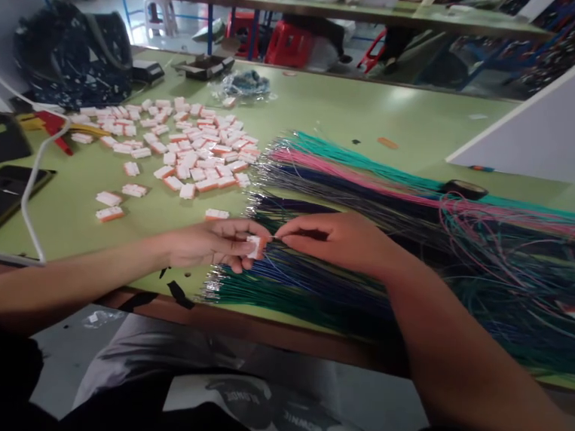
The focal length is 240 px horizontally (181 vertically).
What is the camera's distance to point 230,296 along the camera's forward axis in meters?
0.26

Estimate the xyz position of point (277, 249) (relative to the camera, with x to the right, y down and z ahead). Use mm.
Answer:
(-14, 59, 315)

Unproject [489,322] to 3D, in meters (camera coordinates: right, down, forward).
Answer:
(0.212, 0.156, 0.325)

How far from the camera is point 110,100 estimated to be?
435mm

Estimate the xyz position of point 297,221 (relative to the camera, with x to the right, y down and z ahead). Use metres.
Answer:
(0.008, 0.009, 0.241)

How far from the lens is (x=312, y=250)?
229 millimetres

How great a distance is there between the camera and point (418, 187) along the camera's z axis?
48.7 centimetres

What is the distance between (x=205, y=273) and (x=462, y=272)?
307 millimetres

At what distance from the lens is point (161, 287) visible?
9.53 inches

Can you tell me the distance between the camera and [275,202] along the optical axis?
1.177ft

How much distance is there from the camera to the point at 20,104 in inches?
14.50

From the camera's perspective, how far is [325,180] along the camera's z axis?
0.43 m

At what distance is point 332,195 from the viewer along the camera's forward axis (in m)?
0.41

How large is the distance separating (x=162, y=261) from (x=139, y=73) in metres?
0.62
